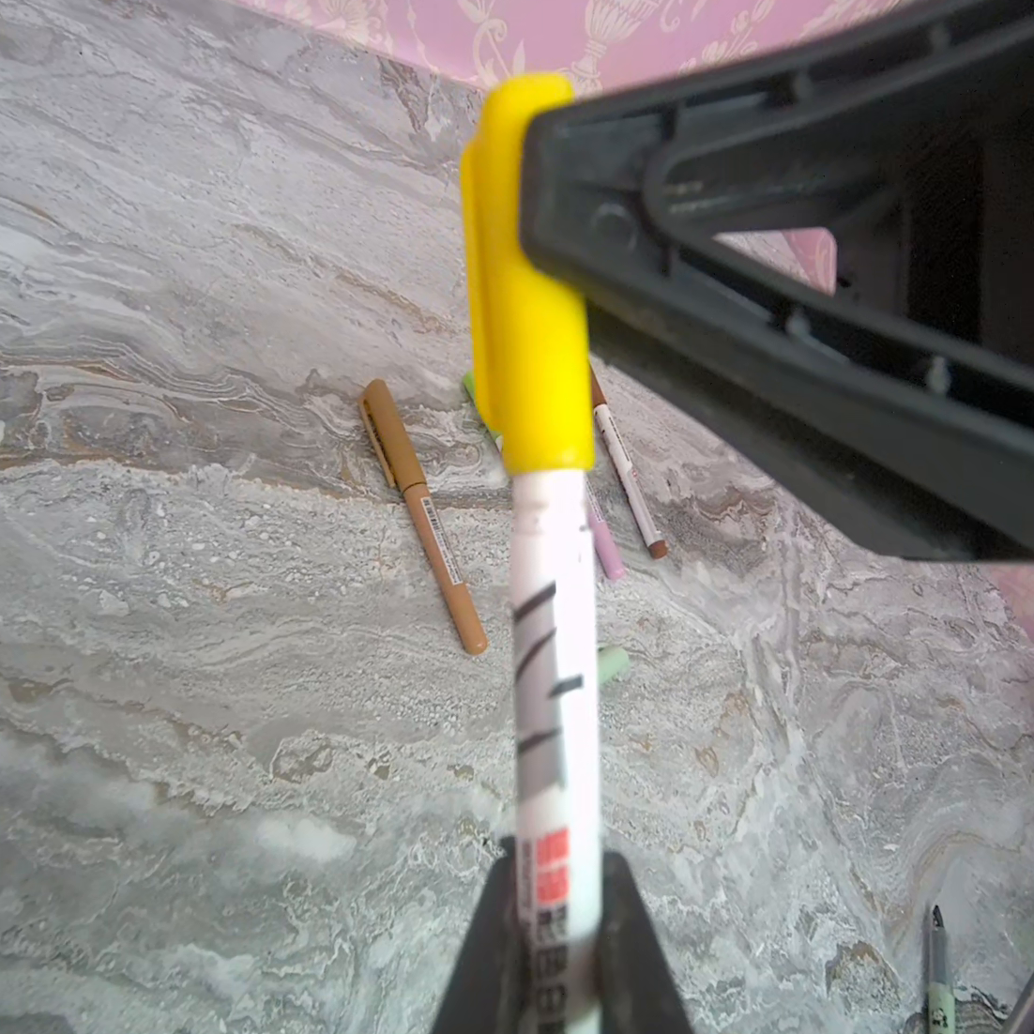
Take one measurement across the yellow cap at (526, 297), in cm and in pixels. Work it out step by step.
Real size ~ 4.3 cm
Endpoints: (513, 77), (537, 471)
Size in the image = sqrt((537 - 513)**2 + (471 - 77)**2) = 395 px
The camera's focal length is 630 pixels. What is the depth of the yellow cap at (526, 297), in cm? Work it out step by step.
Depth = focal length * real size / size in the image = 630 * 4.3 / 395 = 6.9 cm
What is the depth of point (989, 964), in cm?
37.1
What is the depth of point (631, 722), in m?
0.317
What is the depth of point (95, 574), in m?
0.226
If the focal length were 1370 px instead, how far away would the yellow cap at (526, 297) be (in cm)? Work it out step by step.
Depth = focal length * real size / size in the image = 1370 * 4.3 / 395 = 14.9 cm
